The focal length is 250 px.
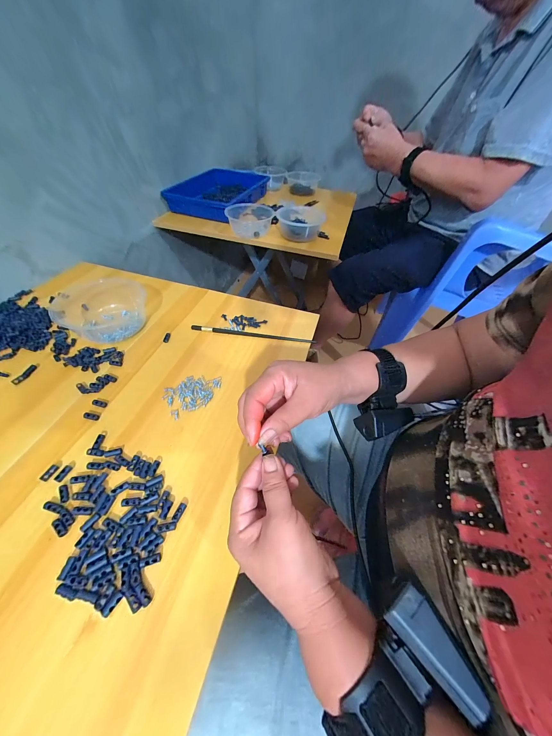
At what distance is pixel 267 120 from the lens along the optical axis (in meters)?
1.066

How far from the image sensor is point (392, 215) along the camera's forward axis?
2.533 ft

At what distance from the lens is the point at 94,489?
0.910 ft

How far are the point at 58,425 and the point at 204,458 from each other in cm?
19.7

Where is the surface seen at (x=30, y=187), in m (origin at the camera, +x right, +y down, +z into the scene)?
(-0.462, -0.340, 0.466)

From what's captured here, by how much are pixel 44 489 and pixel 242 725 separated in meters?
0.296

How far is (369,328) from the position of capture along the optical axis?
128.5 centimetres

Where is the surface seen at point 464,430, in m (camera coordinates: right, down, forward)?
(0.162, 0.053, 0.212)

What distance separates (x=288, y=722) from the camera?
21.9 centimetres

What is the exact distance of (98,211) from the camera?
0.590 metres

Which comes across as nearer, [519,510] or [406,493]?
[519,510]

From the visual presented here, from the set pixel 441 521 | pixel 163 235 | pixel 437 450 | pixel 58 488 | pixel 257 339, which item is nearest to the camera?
pixel 441 521

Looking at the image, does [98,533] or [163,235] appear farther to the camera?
[163,235]

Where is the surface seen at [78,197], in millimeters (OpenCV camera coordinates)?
(-436, -375, 546)

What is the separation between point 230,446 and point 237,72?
3.460 feet

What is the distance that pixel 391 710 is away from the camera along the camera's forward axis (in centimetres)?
14.2

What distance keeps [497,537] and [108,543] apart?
32.8 cm

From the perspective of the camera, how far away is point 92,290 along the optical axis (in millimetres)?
486

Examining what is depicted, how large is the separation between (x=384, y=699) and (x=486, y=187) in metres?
0.765

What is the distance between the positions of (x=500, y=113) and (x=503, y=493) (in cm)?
69.5

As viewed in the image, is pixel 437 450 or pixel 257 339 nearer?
pixel 437 450

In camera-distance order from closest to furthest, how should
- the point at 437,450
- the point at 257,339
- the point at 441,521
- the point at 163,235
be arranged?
the point at 441,521 < the point at 437,450 < the point at 257,339 < the point at 163,235

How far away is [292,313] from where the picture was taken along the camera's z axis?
0.509m
